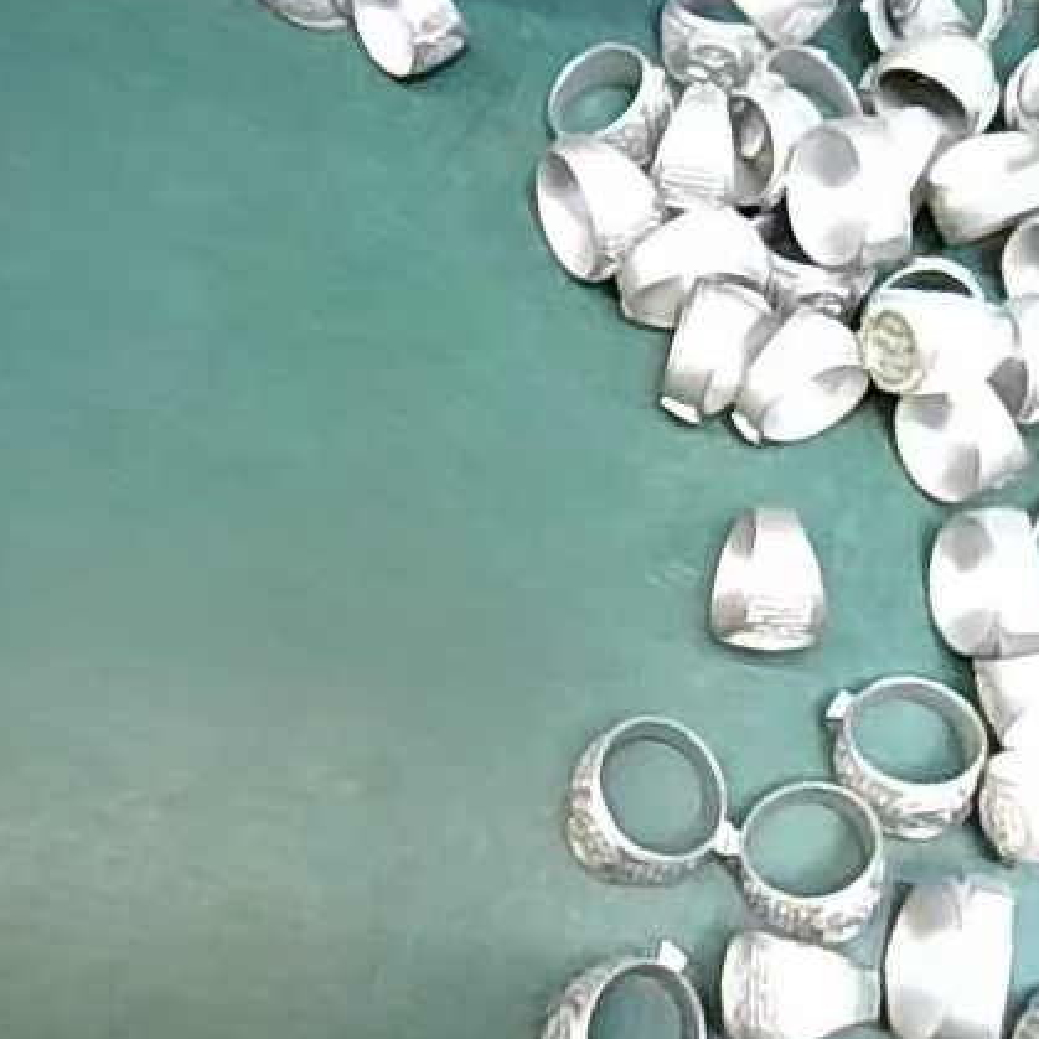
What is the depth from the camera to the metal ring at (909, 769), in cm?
24.7
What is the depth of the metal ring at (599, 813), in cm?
24.1
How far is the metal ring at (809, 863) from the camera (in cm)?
23.9
